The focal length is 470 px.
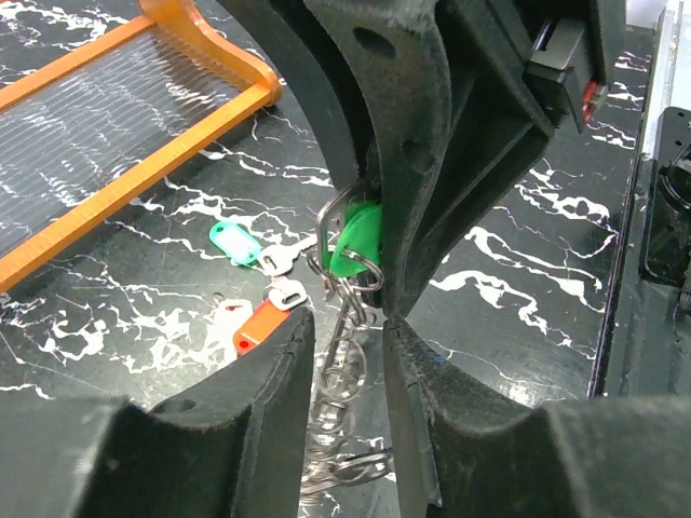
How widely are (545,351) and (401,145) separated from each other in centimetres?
25.9

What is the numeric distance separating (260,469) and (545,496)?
0.044 m

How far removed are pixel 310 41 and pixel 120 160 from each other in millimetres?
365

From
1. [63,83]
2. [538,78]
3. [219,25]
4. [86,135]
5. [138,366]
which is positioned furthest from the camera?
[219,25]

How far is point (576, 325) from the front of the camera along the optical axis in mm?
323

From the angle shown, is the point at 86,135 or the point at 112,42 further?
the point at 112,42

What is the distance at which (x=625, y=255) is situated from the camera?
0.353 meters

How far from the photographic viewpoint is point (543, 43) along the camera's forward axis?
0.101m

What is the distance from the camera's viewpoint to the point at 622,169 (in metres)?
0.398

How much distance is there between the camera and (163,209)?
37.7 centimetres

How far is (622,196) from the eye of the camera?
1.256ft

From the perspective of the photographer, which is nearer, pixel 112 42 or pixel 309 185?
pixel 309 185

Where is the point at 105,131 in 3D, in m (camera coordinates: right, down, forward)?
(-0.215, -0.114, 0.420)

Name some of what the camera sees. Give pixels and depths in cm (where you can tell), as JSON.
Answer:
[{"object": "metal rail", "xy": [639, 217], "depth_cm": 37.2}, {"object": "keyring", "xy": [341, 378]}, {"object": "green-headed key", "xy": [356, 237], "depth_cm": 12.4}]

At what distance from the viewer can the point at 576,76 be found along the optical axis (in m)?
0.105

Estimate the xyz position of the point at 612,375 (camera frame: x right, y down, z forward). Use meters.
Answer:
(0.178, 0.077, 0.305)

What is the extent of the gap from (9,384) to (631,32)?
659mm

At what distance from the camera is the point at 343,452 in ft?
0.918
